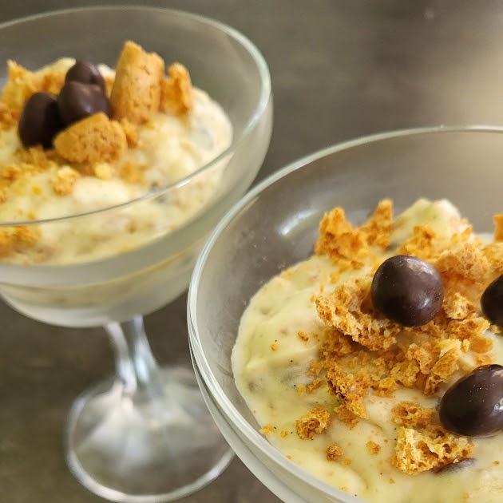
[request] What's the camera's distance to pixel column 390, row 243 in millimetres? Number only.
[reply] 240
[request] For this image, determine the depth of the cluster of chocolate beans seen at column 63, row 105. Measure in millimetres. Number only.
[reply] 268
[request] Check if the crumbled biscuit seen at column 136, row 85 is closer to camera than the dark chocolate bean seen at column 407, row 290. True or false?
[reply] false
